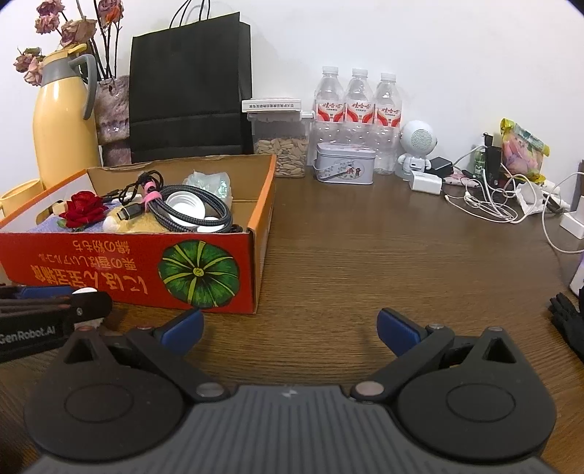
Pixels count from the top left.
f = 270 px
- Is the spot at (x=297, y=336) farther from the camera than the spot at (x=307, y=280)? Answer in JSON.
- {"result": false}
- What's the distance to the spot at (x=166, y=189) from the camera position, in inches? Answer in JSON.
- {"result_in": 10.0}
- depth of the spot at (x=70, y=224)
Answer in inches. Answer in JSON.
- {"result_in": 8.9}
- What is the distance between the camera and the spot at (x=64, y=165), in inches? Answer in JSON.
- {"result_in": 13.8}
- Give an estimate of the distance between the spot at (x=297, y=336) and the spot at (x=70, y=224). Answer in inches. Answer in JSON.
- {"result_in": 10.5}
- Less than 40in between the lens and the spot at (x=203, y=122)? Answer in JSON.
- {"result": true}
